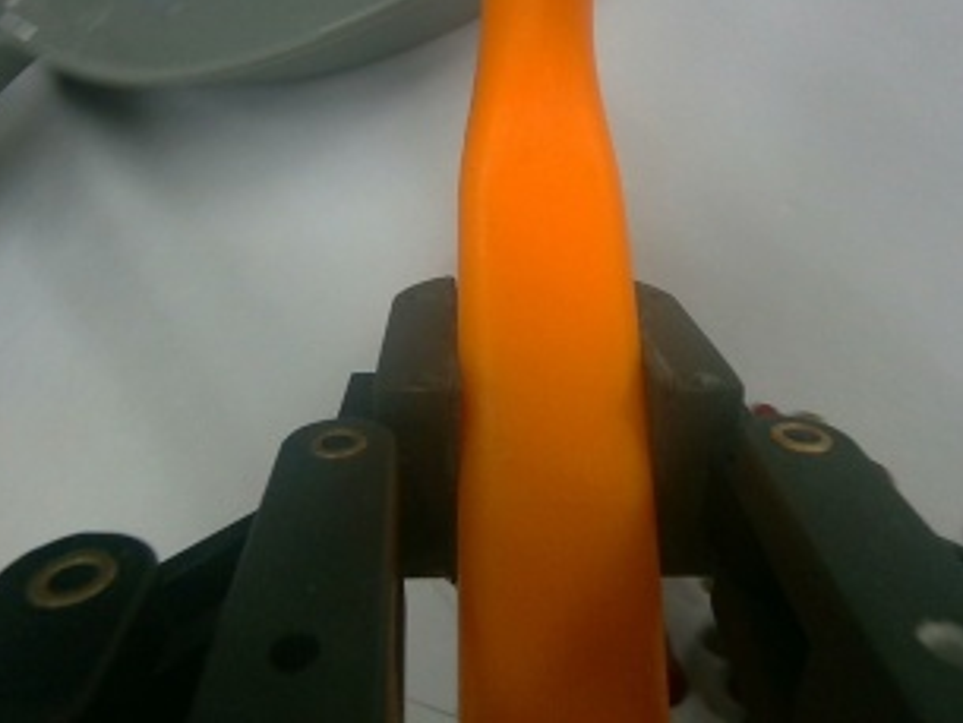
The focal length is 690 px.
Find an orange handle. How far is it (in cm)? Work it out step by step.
Location: (547, 282)
Opposite edges: (459, 344), (639, 344)
Size in the image = 639 - 459 = 180 px
Actual size: about 2.2 cm
Distance = focal length * actual size / size in the image = 690 * 2.2 / 180 = 8.4 cm
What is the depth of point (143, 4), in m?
0.200
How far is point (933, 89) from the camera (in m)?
0.147
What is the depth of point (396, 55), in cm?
18.2
